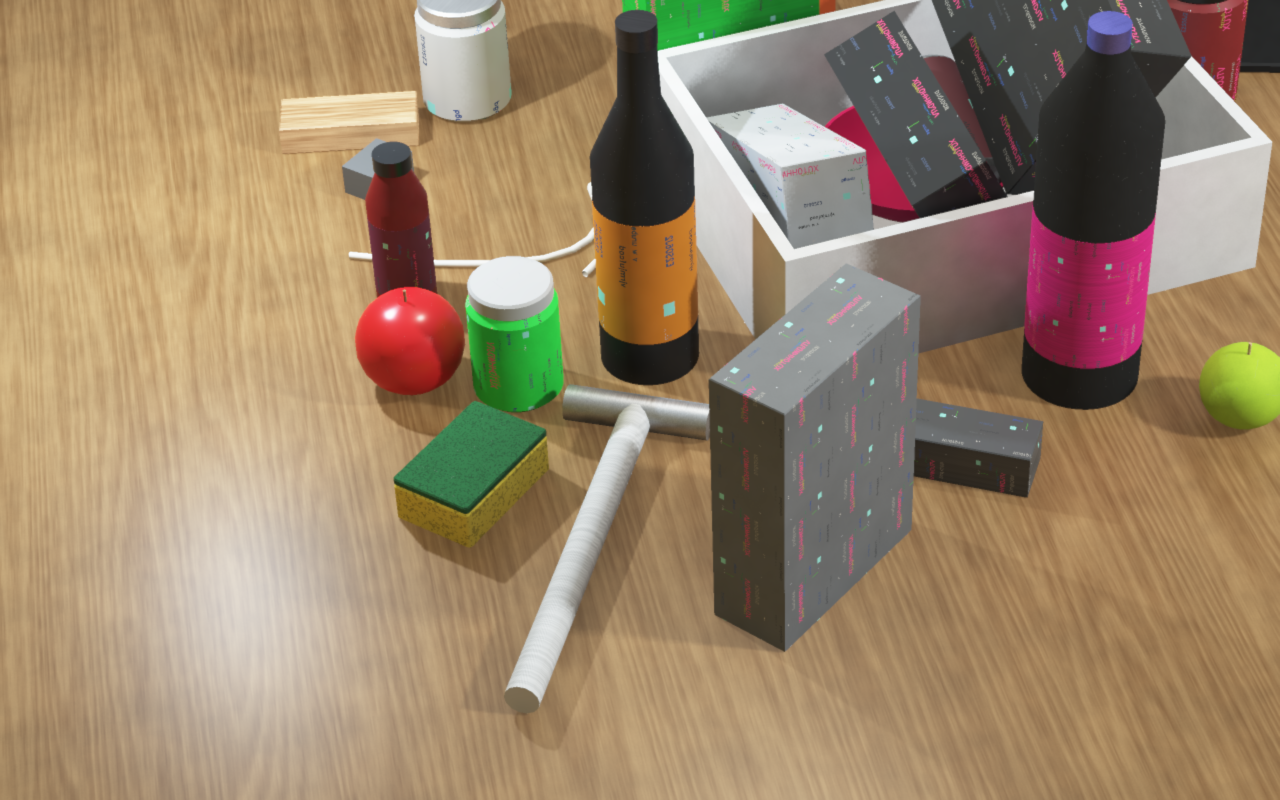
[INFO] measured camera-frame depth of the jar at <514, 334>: 2.03m
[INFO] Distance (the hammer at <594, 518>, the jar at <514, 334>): 0.16m
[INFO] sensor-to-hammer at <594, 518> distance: 1.95m
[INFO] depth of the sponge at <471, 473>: 1.97m
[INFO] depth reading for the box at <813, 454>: 1.80m
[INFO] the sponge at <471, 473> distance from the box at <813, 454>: 0.29m
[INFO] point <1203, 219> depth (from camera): 2.14m
